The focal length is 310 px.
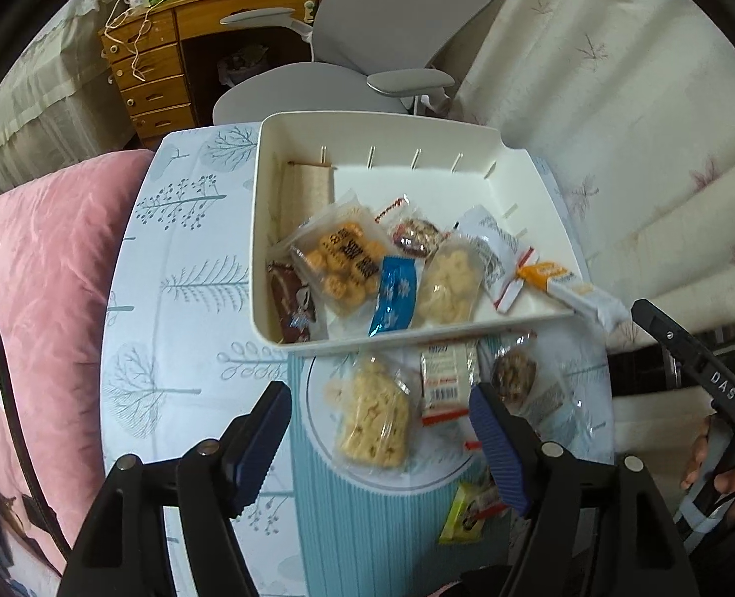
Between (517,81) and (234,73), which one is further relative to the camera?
(234,73)

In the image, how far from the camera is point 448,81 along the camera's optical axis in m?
0.481

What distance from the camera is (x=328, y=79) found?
2.333 ft

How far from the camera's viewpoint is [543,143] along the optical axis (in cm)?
44.6

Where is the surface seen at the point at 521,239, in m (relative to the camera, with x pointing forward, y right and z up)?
(0.354, 0.197, 0.078)

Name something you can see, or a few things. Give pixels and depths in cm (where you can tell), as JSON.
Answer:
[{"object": "pale yellow cracker pack", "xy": [373, 419], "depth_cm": 24.8}, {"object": "pink quilt", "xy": [46, 250]}, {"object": "white tablecloth", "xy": [190, 280], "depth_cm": 28.8}, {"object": "orange-and-white bar", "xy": [568, 284], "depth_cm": 25.4}, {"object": "bright blue sachet", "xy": [393, 295], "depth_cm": 25.8}, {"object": "cream-white bin", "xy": [378, 136], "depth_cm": 32.4}]

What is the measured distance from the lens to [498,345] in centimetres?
31.6

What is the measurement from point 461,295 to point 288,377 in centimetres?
18.1

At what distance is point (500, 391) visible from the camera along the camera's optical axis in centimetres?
28.3

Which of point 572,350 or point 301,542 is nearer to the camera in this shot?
point 301,542

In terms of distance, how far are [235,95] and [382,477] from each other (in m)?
0.910

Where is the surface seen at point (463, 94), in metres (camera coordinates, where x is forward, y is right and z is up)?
(0.561, 0.213, 0.470)

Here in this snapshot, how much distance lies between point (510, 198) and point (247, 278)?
1.118 ft

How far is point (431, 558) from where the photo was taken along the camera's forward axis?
9.01 inches

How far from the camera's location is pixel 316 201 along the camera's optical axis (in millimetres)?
325

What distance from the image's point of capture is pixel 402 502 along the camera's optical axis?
249 mm

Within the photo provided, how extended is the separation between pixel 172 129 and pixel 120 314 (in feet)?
4.032

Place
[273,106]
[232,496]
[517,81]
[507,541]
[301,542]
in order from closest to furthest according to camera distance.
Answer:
1. [232,496]
2. [301,542]
3. [507,541]
4. [517,81]
5. [273,106]
